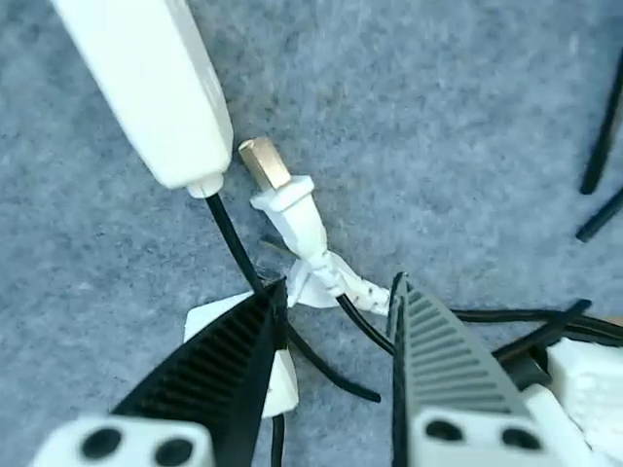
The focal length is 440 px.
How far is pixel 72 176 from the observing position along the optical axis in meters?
0.132

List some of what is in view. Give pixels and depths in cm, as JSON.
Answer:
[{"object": "white two-prong plug", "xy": [288, 209], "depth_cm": 12.9}, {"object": "long white outlet socket", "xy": [156, 88], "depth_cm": 9.4}]

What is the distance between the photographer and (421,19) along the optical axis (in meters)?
0.120

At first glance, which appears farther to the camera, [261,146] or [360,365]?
[360,365]

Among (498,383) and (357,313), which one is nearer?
(498,383)

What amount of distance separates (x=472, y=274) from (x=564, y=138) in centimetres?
5.6

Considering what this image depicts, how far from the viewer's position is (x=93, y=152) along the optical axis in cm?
12.9

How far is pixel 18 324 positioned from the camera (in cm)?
15.8

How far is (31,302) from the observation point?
0.503 ft

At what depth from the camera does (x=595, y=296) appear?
0.178 m

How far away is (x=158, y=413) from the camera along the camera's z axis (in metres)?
0.081

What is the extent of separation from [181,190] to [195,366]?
62mm

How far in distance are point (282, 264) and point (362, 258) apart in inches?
1.13

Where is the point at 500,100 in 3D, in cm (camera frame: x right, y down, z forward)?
(5.7, -4.1, 13.4)

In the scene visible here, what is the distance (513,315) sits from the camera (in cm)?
17.7

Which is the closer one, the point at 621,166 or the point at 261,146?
the point at 261,146

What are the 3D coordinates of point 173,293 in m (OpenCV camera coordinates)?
(-0.049, 0.021, 0.158)
